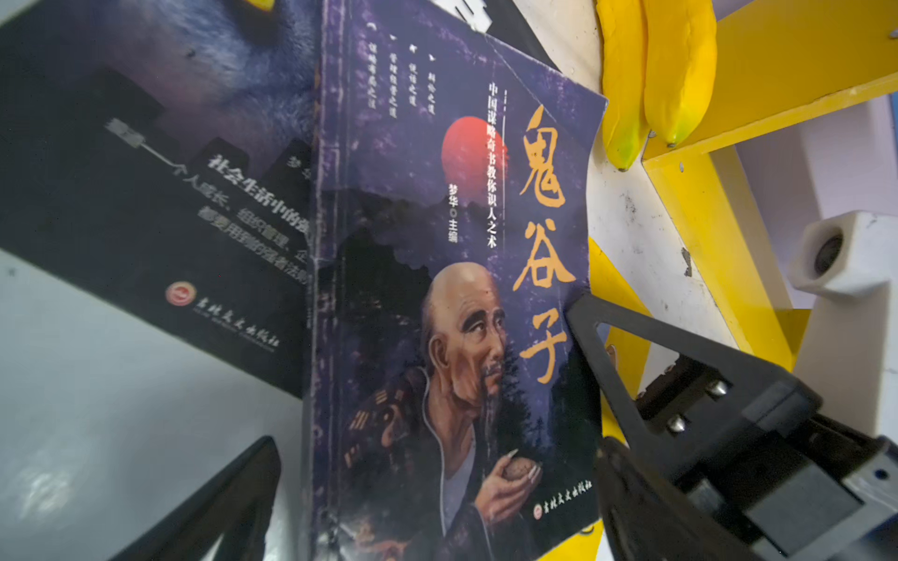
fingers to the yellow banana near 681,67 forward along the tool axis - 16.8 centimeters
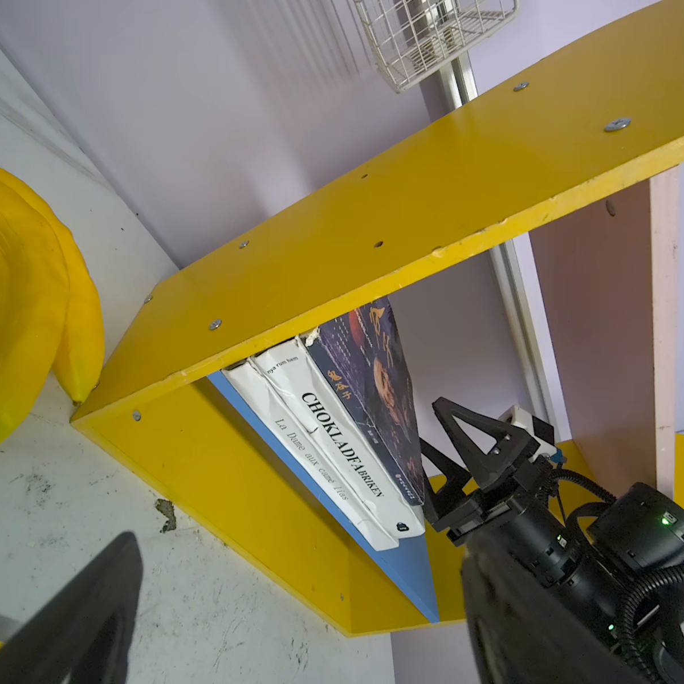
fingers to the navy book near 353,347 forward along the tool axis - 19.5 centimeters
